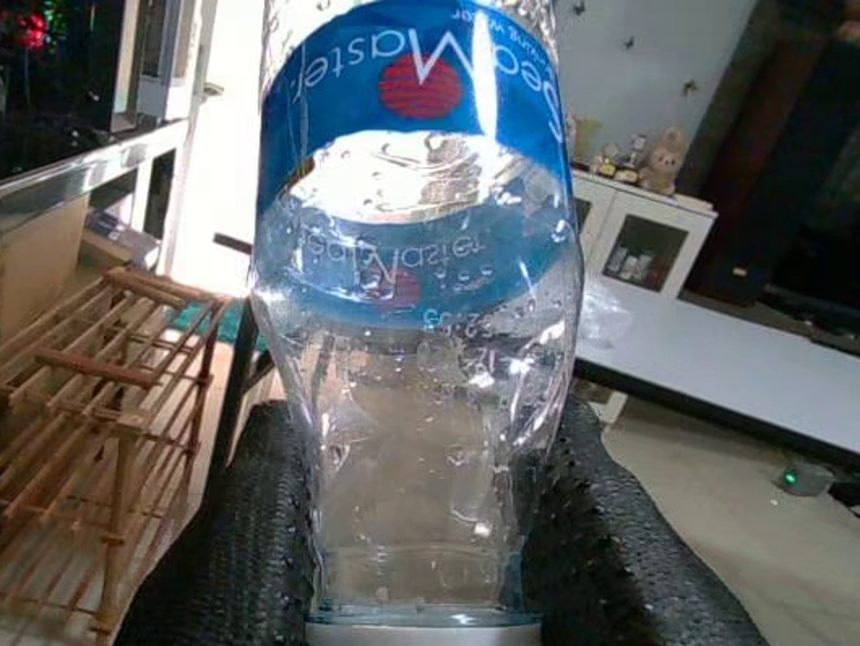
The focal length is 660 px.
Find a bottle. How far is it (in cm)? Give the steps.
Position in the image: (421, 341)
Edge pixels: (286, 386), (567, 386)
Size in pixels = 567 - 286 = 281 px
Actual size ≈ 3.7 cm
Distance from the camera = focal length · actual size / size in pixels = 660 · 3.7 / 281 = 8.7 cm
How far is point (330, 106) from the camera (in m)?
0.087
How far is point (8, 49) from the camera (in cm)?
111.1
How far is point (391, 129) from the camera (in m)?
0.085
